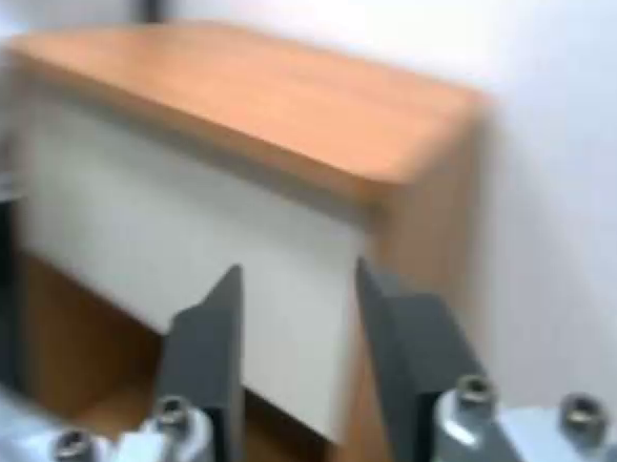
1. Could you check which is nearer to the camera, the surface at (285, 306) or the surface at (390, 111)?
surface at (285, 306)
2. The surface at (172, 269) and the surface at (469, 55): how much farther off is the second one in centimeters?
17.1
3. Distance of the surface at (194, 76) from the lens in centimeters?
44.6
4. Looking at this photo, what's the depth of the surface at (142, 102) in centimeters?
37.3
5. I'd like the distance from the camera to the surface at (583, 206). In centimeters, please.
57.3
6. I want to know how far the surface at (583, 206) is from the surface at (142, 102). In centimeters, please.
46.6
